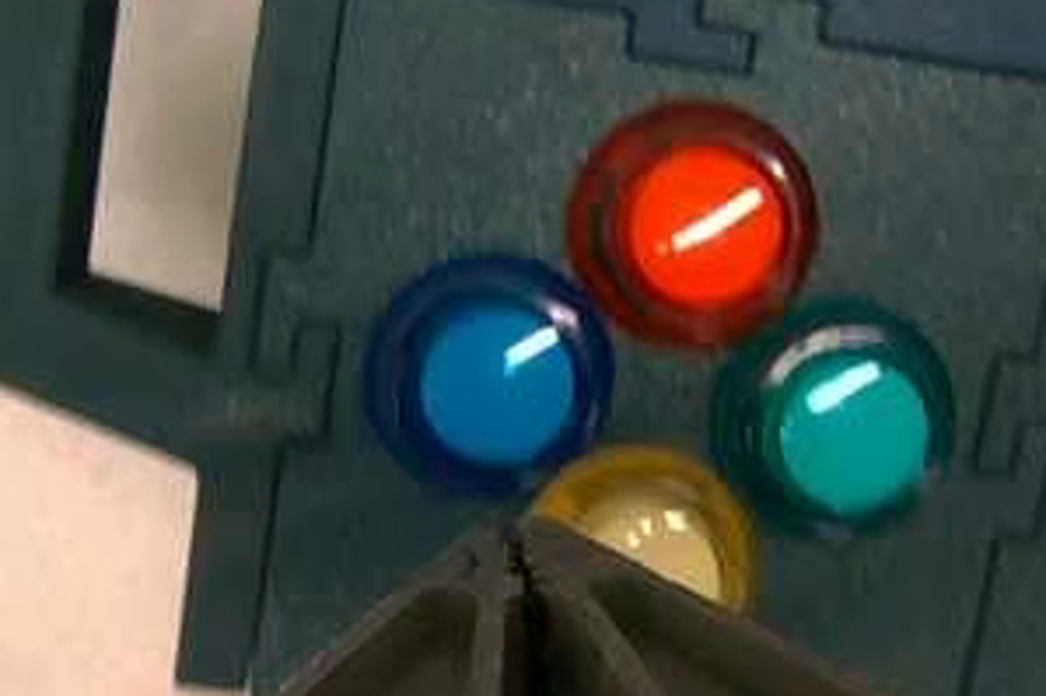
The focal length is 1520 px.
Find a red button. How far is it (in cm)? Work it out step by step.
Location: (690, 218)
Edge pixels: (597, 298), (789, 145)
Span in pixels = √((789 − 597)² + (298 − 145)²) = 246 px
Actual span ≈ 3.1 cm
Distance from the camera = focal length × actual span / span in pixels = 1520 × 3.1 / 246 = 19.2 cm
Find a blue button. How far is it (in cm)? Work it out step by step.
Location: (488, 379)
Edge pixels: (387, 444), (586, 301)
Span in pixels = √((586 − 387)² + (444 − 301)²) = 245 px
Actual span ≈ 3.2 cm
Distance from the camera = focal length × actual span / span in pixels = 1520 × 3.2 / 245 = 19.9 cm
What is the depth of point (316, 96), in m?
0.20
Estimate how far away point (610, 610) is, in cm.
11.3
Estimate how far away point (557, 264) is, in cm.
20.2
